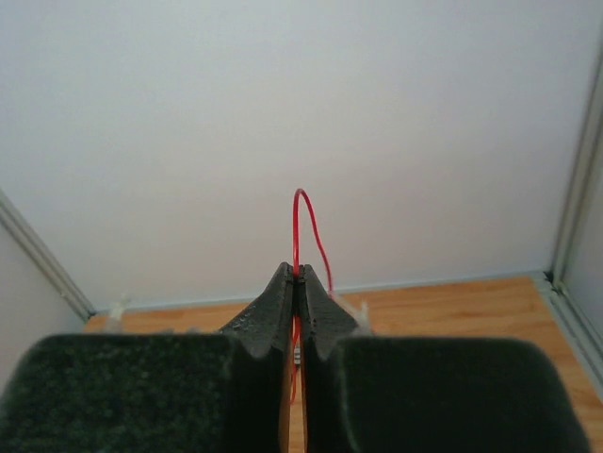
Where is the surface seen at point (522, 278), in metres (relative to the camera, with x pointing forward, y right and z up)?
(0.779, 0.480, -0.117)

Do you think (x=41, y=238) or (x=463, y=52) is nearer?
(x=463, y=52)

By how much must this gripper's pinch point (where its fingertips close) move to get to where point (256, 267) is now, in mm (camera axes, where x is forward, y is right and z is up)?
(726, -94, -84)

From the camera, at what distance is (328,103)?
628mm

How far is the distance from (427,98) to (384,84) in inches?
3.00

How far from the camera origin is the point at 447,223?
753mm

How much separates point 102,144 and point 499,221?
0.81 m

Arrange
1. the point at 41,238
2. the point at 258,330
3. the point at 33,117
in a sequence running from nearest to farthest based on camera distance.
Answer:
1. the point at 258,330
2. the point at 33,117
3. the point at 41,238

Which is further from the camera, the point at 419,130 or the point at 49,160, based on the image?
the point at 49,160

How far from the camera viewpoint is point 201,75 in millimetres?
618

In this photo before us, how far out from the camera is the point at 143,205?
2.608 feet

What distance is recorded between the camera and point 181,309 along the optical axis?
3.105 feet

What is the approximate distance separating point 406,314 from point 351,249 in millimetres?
179

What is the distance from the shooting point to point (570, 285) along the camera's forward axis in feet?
2.51

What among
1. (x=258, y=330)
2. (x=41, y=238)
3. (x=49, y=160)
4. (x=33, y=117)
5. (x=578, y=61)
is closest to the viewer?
(x=258, y=330)

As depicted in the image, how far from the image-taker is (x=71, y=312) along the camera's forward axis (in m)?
1.00

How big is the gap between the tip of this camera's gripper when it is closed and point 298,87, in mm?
530

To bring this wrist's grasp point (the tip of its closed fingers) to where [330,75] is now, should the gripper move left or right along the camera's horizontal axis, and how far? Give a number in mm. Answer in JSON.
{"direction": "right", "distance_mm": 58}

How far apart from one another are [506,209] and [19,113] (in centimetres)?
96.6

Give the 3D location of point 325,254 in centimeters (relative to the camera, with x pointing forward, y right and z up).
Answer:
(83.0, 6.0, -6.8)

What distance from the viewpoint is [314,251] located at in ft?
2.72

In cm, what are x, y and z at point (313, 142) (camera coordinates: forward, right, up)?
(67.5, 2.7, 14.9)

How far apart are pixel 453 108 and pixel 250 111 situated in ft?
1.15

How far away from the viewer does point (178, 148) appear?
0.71 metres

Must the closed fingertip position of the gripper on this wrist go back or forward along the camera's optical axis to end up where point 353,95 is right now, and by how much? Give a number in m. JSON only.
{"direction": "forward", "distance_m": 0.467}

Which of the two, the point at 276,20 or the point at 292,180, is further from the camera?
the point at 292,180

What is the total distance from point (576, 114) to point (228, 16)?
0.59 meters
